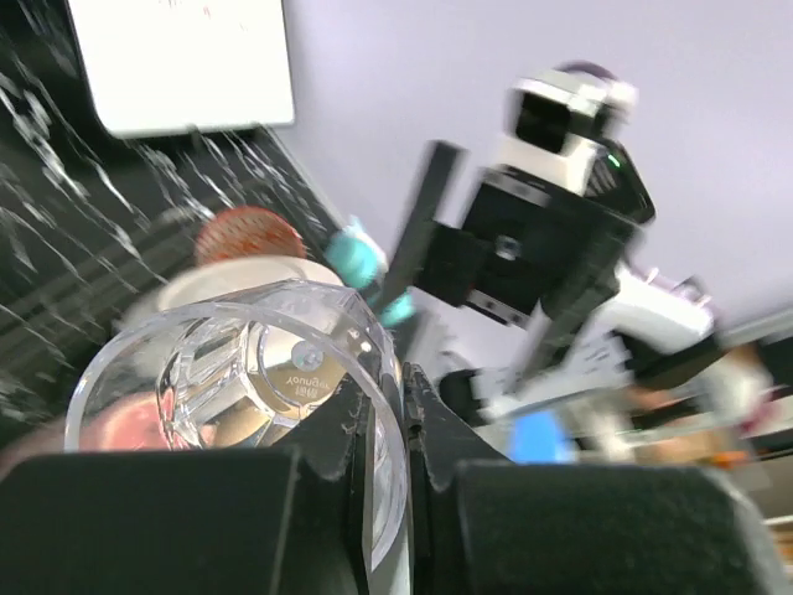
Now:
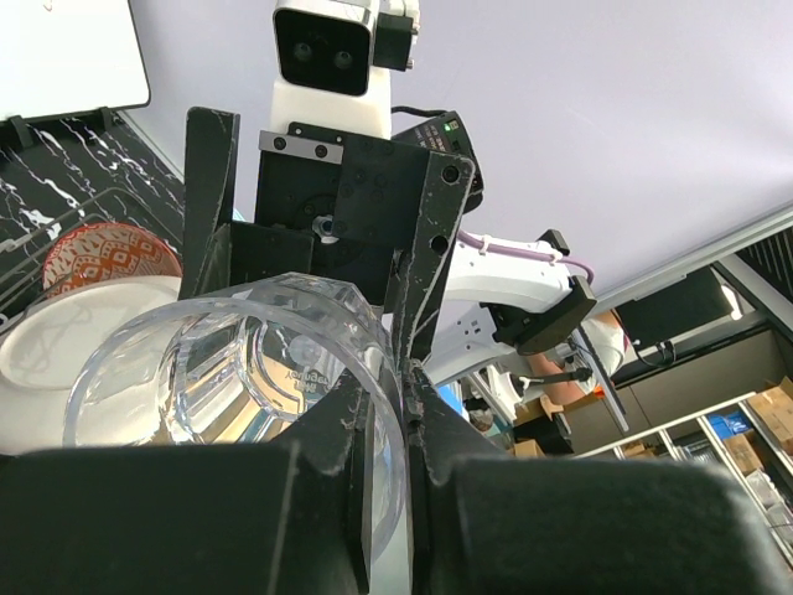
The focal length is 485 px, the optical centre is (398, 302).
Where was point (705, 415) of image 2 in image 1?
out of view
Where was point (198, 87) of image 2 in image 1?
[335, 109]
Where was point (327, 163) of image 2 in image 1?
moved
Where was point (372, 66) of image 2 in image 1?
moved
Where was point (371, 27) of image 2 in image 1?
moved
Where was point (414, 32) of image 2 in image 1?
moved
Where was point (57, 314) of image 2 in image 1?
[203, 277]
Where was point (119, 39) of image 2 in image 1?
[275, 67]
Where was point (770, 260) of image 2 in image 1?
out of view
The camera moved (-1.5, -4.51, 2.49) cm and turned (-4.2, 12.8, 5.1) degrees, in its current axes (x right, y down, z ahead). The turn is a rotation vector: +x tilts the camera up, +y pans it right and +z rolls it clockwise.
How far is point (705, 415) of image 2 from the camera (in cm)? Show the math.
Same point in image 1: out of view, so can't triangulate
Depth: about 383.4 cm
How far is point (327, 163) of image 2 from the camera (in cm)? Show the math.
Same point in image 1: it moved, so can't triangulate
Depth: about 22.3 cm
